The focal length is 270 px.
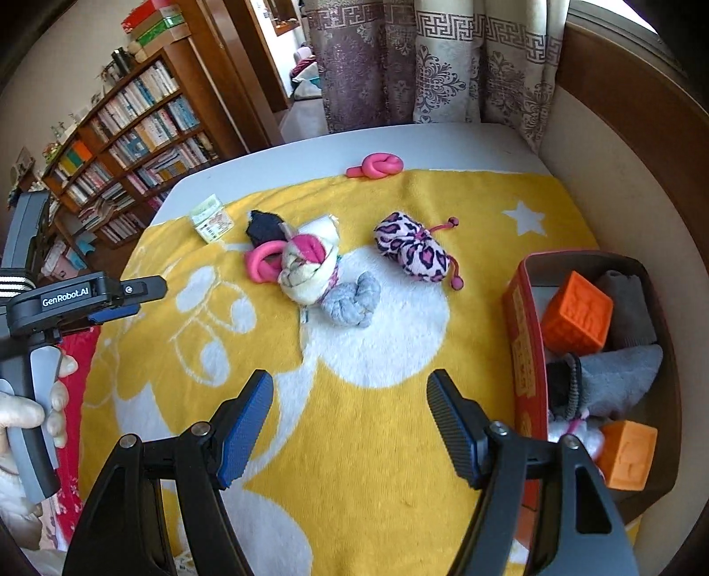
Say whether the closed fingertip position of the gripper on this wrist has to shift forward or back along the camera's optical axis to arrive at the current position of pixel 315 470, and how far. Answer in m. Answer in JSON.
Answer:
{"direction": "forward", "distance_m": 0.064}

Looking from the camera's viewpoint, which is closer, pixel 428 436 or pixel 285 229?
pixel 428 436

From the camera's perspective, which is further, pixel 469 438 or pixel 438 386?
pixel 438 386

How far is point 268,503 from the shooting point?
0.181 m

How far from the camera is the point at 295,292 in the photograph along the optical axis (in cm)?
25.2

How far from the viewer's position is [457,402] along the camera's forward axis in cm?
8.7

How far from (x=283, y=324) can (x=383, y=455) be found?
0.544 feet

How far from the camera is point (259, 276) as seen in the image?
30.5cm

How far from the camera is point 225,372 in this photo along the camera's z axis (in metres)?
0.258

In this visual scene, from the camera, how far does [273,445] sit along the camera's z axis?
210 mm

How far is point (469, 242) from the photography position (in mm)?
296

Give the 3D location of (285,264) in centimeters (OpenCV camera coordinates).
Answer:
(-6.8, -3.1, 26.3)

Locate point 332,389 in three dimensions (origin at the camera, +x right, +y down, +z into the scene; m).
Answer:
(-0.019, 0.082, 0.229)

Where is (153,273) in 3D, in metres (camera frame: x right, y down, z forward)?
(-0.340, -0.038, 0.368)

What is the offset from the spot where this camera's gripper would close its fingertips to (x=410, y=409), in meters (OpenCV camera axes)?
(0.046, 0.057, 0.079)

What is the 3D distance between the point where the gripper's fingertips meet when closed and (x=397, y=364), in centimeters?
11.3

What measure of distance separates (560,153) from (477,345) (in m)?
0.386

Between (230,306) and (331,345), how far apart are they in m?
0.143

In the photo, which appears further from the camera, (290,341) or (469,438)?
(290,341)

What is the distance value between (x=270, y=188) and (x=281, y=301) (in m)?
0.245

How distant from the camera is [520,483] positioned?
0.047 m

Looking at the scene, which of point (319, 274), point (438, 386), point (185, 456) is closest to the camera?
point (185, 456)

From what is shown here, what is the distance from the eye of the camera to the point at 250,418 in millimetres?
84

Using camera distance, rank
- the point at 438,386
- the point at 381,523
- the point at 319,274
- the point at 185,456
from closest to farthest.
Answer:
1. the point at 185,456
2. the point at 438,386
3. the point at 381,523
4. the point at 319,274

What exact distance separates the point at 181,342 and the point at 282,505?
0.731 feet

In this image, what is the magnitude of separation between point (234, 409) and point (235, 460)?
0.020 meters

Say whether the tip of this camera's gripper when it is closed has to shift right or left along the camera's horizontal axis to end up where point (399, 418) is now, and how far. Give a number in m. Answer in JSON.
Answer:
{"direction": "right", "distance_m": 0.036}
